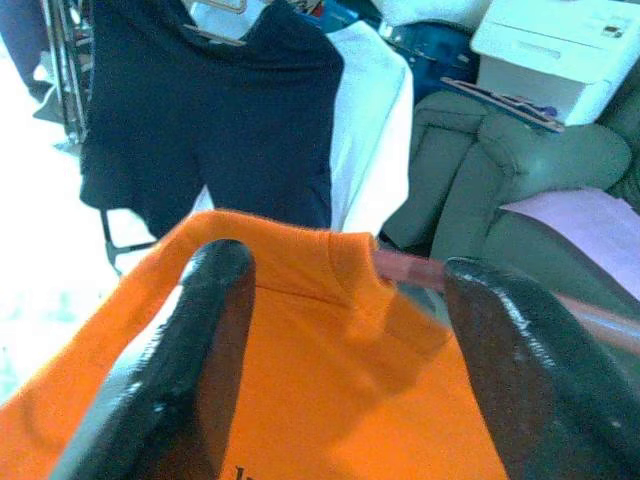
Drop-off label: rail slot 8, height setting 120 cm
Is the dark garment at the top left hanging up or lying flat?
It is hanging up.
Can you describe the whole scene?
An orange piece of clothing fills the lower part of the view, with two dark gripper fingers in front of it. Behind it, dark and white clothes hang on the left, and a dark greenish-grey padded seat is on the right. A white box-like object sits near the top right, and the far left is very bright.
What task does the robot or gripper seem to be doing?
It seems to be handling an orange garment, perhaps to hang it up with the other clothes.
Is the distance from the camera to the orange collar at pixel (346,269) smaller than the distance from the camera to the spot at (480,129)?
Yes.
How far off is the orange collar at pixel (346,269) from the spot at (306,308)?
2 centimeters.
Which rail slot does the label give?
Rail slot 8
